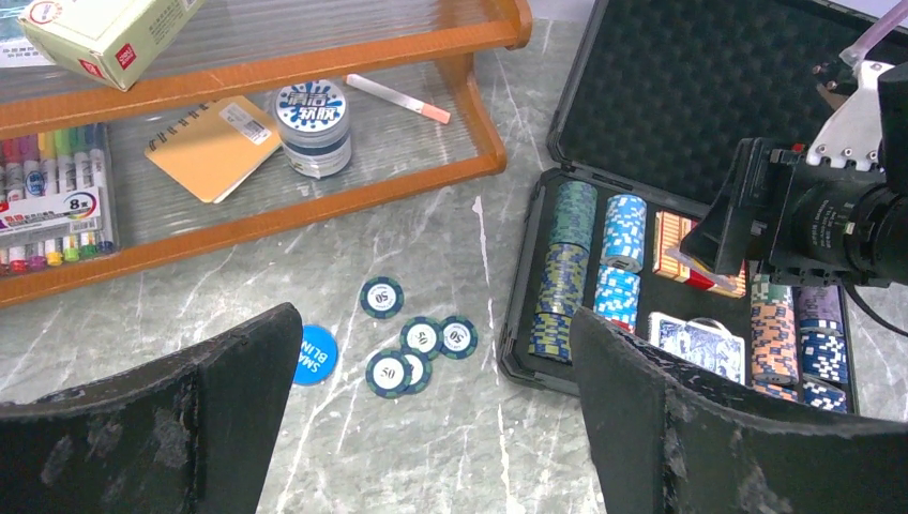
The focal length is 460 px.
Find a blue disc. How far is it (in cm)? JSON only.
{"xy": [316, 363], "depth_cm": 39.8}
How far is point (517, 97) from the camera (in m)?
0.552
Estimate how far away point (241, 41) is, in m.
0.327
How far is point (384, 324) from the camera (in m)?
0.426
